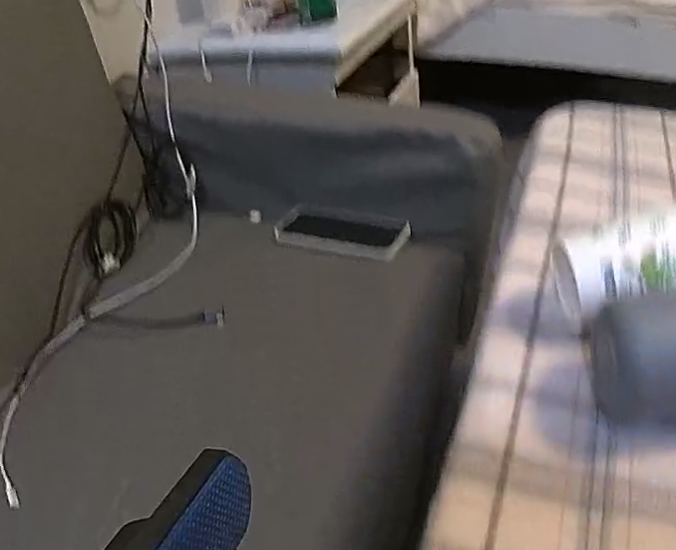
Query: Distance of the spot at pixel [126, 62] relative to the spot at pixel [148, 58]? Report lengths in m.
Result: 0.050 metres
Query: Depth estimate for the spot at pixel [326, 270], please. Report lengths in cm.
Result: 73.1 centimetres
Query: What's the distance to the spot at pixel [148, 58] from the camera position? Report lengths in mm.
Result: 1032 millimetres
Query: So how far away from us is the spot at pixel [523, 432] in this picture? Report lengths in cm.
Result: 29.3 centimetres
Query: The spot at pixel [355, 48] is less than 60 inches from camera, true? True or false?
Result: true
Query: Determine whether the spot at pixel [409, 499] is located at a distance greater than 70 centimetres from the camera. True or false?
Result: false
